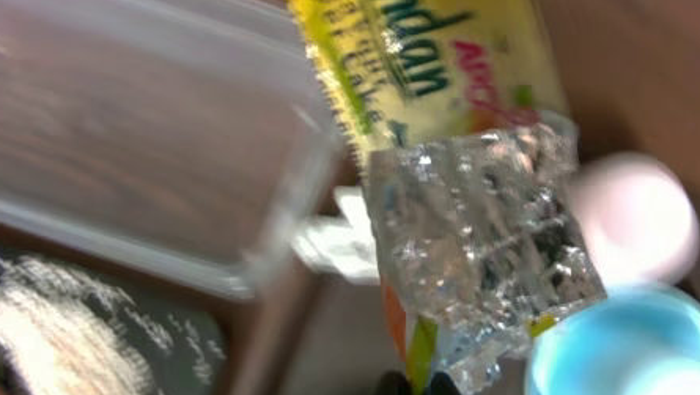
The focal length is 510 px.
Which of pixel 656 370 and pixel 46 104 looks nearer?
pixel 656 370

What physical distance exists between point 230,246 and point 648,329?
0.254m

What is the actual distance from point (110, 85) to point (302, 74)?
0.404 ft

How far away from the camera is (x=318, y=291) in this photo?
315mm

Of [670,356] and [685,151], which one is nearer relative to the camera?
[670,356]

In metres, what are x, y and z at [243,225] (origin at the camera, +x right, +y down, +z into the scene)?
(-0.065, 0.018, 0.327)

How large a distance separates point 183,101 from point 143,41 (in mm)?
50

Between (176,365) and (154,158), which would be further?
(154,158)

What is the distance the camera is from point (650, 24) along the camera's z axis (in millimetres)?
339

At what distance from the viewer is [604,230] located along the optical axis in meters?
0.231

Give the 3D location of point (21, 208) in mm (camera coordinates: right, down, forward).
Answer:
(-201, 7, 338)

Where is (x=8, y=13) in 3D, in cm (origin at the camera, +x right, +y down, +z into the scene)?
(-22.1, -12.0, 36.5)

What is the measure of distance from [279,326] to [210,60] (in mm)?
178

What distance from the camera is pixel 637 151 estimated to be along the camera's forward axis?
321 millimetres

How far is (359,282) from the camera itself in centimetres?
31.4

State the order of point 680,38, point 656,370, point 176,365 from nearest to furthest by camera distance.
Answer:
point 656,370 < point 176,365 < point 680,38

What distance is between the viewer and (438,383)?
8.6cm

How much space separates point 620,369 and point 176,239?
0.856 ft

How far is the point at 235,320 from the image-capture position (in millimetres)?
316

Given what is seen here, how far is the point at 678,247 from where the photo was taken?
0.227m

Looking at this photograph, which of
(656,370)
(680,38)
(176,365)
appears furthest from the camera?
(680,38)

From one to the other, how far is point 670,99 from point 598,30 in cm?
6.9

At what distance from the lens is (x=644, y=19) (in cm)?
34.0
